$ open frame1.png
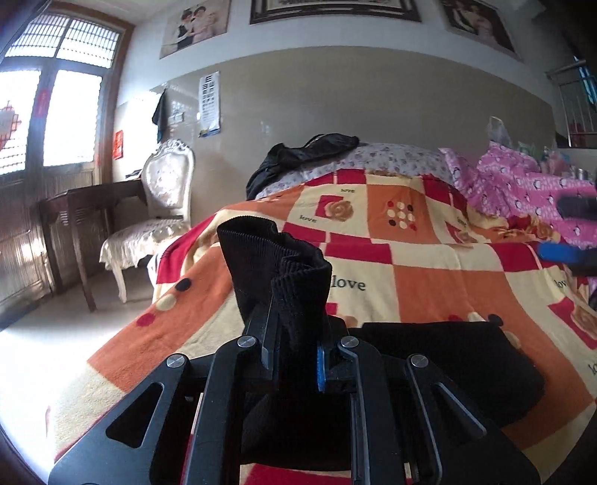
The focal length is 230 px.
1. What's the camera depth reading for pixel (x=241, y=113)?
1369 millimetres
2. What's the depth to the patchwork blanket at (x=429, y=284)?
322 millimetres
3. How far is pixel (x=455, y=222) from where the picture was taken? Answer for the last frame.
772 millimetres
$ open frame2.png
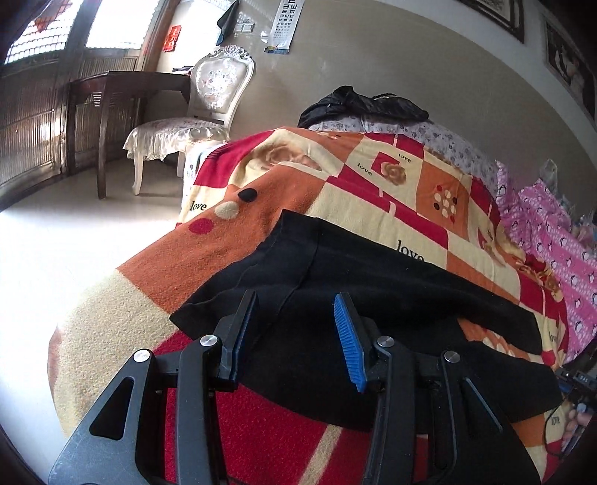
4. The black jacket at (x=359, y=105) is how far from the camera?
888 millimetres
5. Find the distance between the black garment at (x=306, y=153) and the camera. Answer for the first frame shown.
1044 millimetres
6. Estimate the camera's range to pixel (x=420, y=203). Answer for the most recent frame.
669 millimetres
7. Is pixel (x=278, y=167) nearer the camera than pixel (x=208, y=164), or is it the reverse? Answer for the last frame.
pixel (x=278, y=167)
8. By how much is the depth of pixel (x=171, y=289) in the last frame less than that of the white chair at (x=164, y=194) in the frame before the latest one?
1194 millimetres
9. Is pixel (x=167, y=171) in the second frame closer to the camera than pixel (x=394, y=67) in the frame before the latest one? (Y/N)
N
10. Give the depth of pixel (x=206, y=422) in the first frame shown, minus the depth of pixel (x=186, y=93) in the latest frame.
-1159 millimetres
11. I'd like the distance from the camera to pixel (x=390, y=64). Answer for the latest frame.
969 millimetres
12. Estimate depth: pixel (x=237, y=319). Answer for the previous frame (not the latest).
291 millimetres
